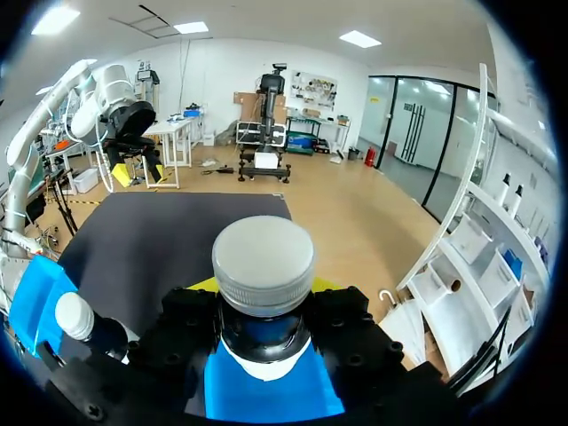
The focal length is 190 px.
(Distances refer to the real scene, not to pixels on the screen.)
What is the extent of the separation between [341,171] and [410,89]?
7.861 feet

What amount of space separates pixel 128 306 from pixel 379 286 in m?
1.574

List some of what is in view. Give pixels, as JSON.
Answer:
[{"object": "grey cap", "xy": [264, 263]}]

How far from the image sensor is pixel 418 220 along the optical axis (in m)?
2.118

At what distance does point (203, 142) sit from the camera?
3606 millimetres

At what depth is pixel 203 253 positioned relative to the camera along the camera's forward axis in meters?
0.397

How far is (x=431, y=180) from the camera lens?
7.585 ft

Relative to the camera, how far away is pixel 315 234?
67.90 inches

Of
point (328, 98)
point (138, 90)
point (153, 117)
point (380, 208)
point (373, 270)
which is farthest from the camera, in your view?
point (328, 98)

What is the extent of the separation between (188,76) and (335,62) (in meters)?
3.304

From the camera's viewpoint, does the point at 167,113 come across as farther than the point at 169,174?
Yes

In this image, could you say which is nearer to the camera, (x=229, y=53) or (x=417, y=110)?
(x=417, y=110)

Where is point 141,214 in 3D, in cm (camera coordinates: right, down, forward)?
(-39.7, 2.0, 46.4)

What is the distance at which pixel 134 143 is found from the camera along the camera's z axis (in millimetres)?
291

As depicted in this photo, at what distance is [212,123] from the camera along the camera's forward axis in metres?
3.629

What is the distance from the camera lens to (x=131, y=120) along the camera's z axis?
248 millimetres

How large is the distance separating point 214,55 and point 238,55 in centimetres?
51.3

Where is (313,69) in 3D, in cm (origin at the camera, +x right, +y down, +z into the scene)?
(88.9, -307.7, 328.4)
